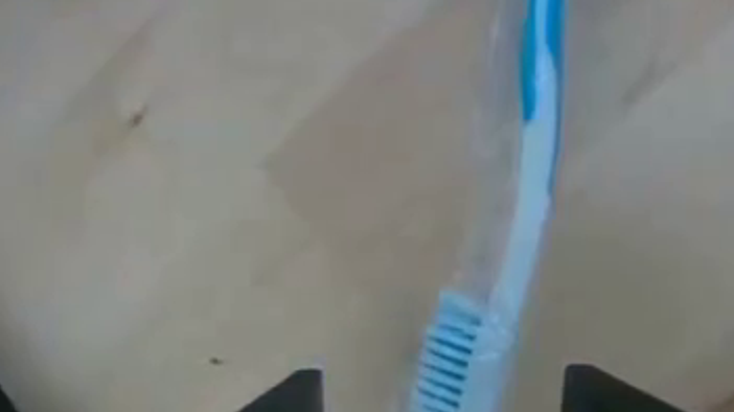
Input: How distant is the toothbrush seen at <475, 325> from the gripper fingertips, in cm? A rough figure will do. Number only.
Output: 3
